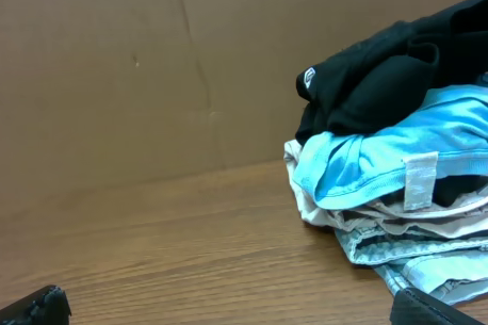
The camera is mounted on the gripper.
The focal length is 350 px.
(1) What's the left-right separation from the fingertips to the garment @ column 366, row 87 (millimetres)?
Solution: It's 119 mm to the right.
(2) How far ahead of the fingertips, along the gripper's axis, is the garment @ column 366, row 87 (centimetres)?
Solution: The garment @ column 366, row 87: 23.9 cm.
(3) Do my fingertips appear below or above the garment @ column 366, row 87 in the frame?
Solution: The fingertips appear below the garment @ column 366, row 87 in the frame.
